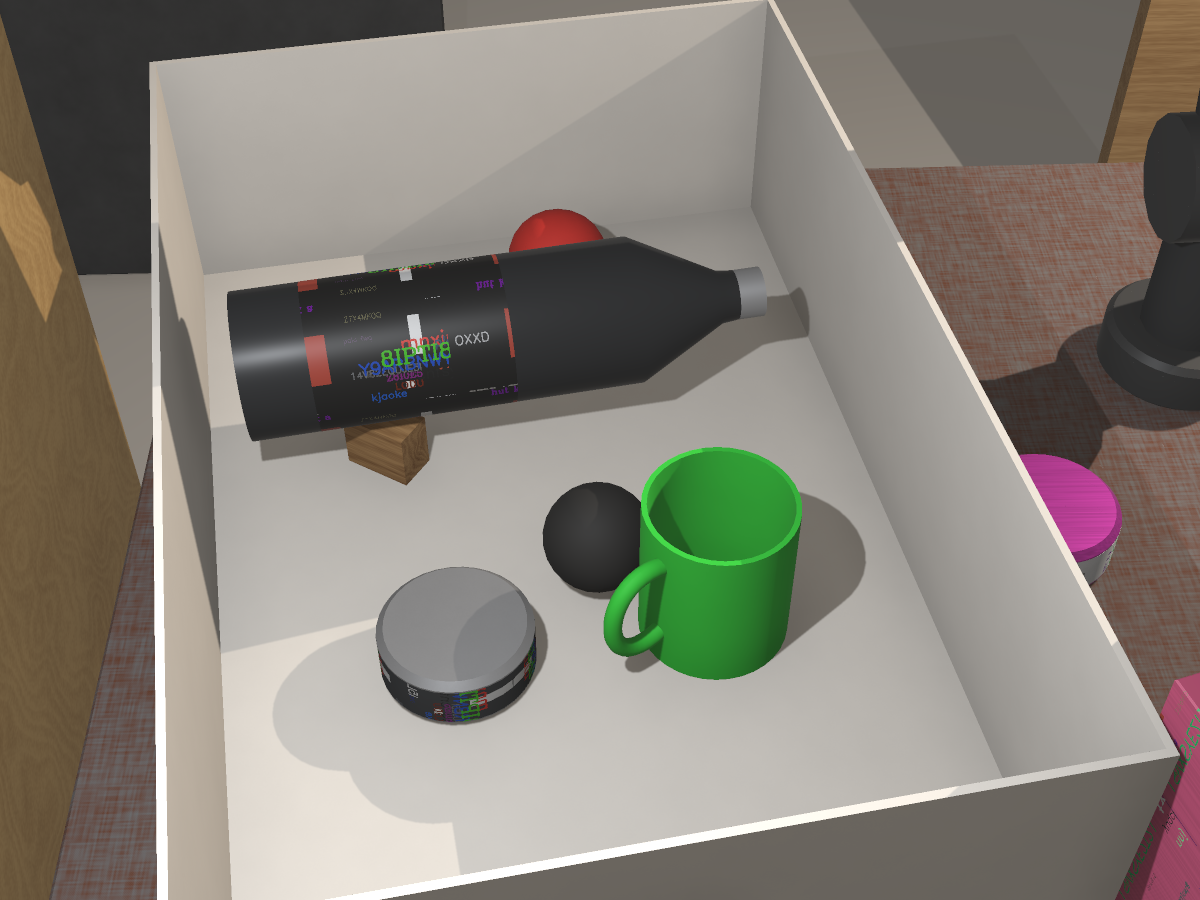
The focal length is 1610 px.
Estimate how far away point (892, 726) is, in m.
0.85
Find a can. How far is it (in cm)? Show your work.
Location: (456, 644)
Edges: (377, 648), (535, 641)
Size in pixels = sqrt((535 - 377)^2 + (648 - 641)^2) = 158 px
Real size ≈ 8.3 cm
Depth = focal length * real size / size in pixels = 1610 * 8.3 / 158 = 84.6 cm
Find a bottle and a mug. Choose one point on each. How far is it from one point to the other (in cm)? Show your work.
Bottle: at (472, 332), depth ≈ 90.5 cm
Mug: at (705, 596), depth ≈ 82.3 cm
Difference across the image ≈ 18.9 cm
Depth difference = 90.5 - 82.3 = 8.2 cm
Straight-line distance = sqrt(difference across the image^2 + depth difference^2) = sqrt(18.9^2 + 8.2^2) = 20.6 cm
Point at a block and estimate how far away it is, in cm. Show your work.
Location: (390, 447)
Edges: (349, 460), (427, 448)
Size in pixels = sqrt((427 - 349)^2 + (460 - 448)^2) = 79 px
Real size ≈ 5.1 cm
Depth = focal length * real size / size in pixels = 1610 * 5.1 / 79 = 103.9 cm
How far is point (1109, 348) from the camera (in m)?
1.03
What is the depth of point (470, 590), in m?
0.87
